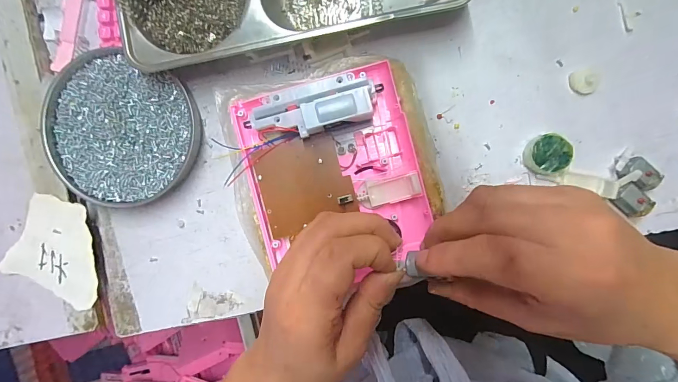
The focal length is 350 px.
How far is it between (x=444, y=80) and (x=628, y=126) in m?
0.162

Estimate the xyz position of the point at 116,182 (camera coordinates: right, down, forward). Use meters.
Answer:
(-0.202, -0.007, 0.321)

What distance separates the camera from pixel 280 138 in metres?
0.286

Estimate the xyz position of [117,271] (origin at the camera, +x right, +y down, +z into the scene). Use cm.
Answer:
(-21.4, 7.8, 34.1)

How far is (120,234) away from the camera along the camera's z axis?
340 mm

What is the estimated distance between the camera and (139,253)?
1.111 ft

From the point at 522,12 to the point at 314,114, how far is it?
209 millimetres

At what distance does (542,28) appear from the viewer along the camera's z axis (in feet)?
0.994

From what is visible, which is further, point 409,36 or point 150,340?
point 150,340

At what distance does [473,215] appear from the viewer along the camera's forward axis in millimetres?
179

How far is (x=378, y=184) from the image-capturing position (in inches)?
11.05

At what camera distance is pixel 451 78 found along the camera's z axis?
12.27 inches

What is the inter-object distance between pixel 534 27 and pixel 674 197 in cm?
18.6

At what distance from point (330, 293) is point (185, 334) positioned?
0.907 meters

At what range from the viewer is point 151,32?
286mm

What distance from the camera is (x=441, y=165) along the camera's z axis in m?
0.315

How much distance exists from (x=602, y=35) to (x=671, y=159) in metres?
0.120

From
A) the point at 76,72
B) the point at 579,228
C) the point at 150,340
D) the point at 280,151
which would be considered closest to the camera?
the point at 579,228

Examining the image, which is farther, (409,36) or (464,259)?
(409,36)

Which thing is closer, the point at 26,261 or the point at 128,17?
the point at 128,17

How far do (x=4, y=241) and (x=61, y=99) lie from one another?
145 millimetres

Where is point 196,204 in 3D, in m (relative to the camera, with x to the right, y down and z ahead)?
(-0.135, 0.012, 0.333)

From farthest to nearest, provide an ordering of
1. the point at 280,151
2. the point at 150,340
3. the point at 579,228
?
the point at 150,340 > the point at 280,151 > the point at 579,228
